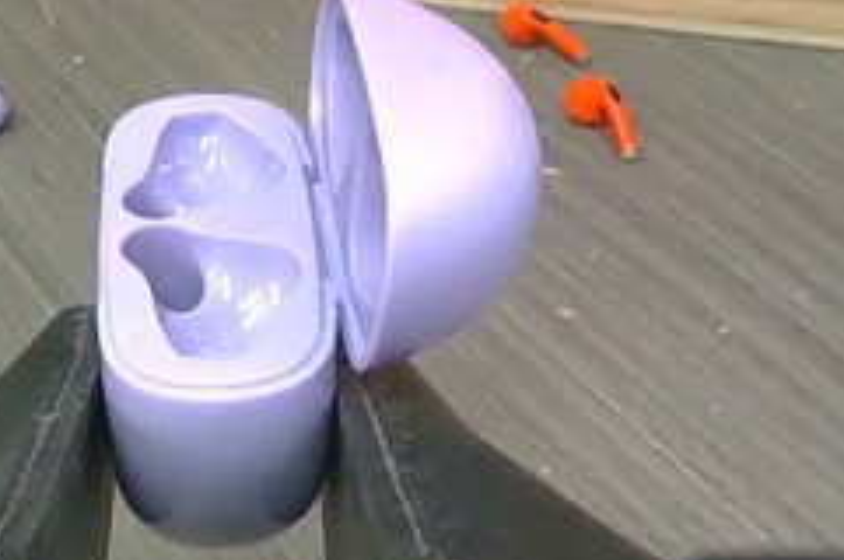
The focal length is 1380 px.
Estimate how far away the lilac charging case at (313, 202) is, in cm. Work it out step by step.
Actual size ≈ 4.6 cm
Edges: (111, 429), (465, 32)
Size in the image = sqrt((465 - 111)^2 + (429 - 32)^2) = 532 px
Distance = focal length * actual size / size in the image = 1380 * 4.6 / 532 = 11.9 cm
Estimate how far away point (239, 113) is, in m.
0.142
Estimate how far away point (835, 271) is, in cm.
38.7
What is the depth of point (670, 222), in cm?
40.6
